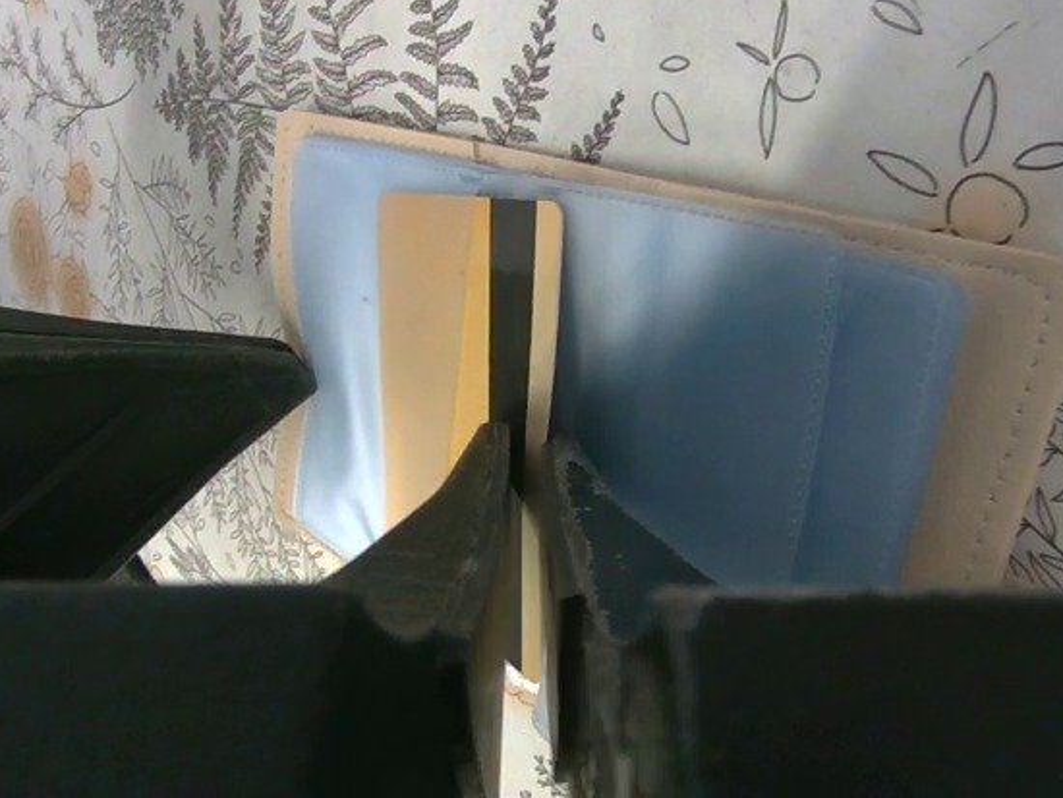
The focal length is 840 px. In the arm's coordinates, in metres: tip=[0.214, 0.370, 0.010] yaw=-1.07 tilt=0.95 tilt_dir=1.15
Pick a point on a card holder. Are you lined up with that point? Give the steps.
Card holder: pixel (812, 354)
Where the gripper would land if lowered vertically: (529, 446)
Offset right in the picture ≈ 0.051 m
Offset up in the picture ≈ 0.022 m
Picture right, in the arm's axes = (cos(yaw), sin(yaw)) = (cos(-1.07), sin(-1.07)) = (0.480, -0.877)
Picture up, in the arm's axes = (-sin(yaw), cos(yaw)) = (0.877, 0.480)
Move = offset right * picture right + offset up * picture up = 0.051 * (0.480, -0.877) + 0.022 * (0.877, 0.480) = (0.044, -0.034) m
Goal = tip + move = (0.214, 0.370) + (0.044, -0.034) = (0.258, 0.336) m
Length of the move = sqrt(0.044^2 + (-0.034)^2) = 0.056 m
Lined up (within 0.02 m)? 0.056 >= 0.02, so no
